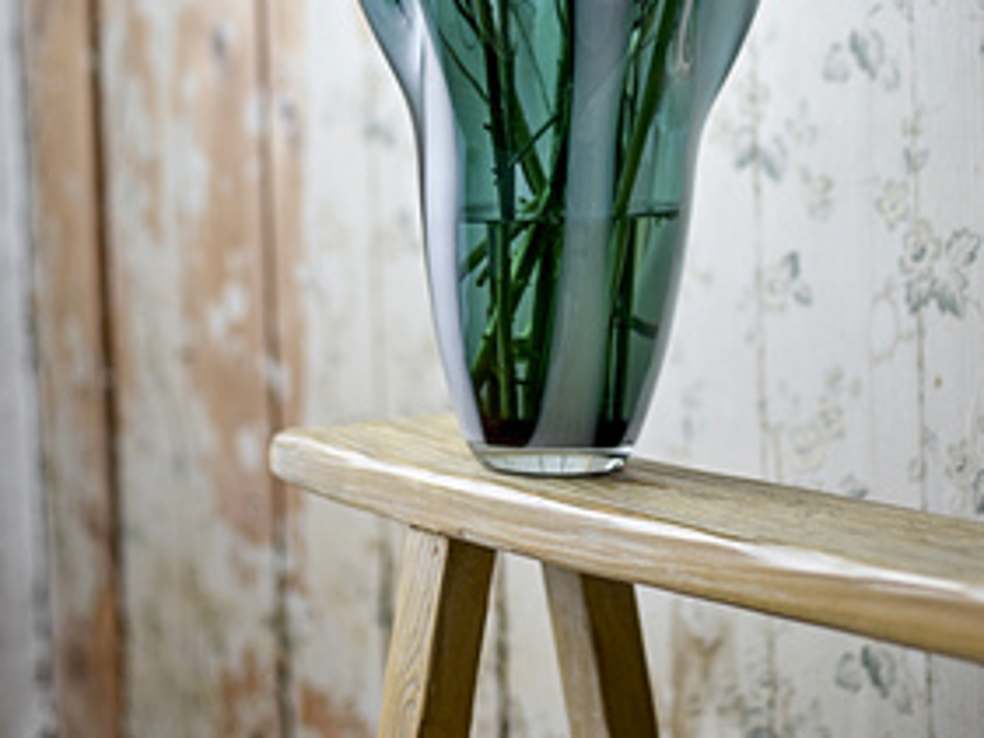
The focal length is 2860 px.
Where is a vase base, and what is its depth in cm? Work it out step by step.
Position in the image: (551, 459)
Opposite edges: (477, 456), (621, 463)
Size in pixels = sqrt((621 - 477)^2 + (463 - 456)^2) = 144 px
Real size ≈ 7.2 cm
Distance = focal length * real size / size in pixels = 2860 * 7.2 / 144 = 143.0 cm
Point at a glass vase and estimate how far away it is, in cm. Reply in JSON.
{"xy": [548, 138], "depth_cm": 141.3}
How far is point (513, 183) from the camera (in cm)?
141.7
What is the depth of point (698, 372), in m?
1.767
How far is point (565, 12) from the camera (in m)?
1.407
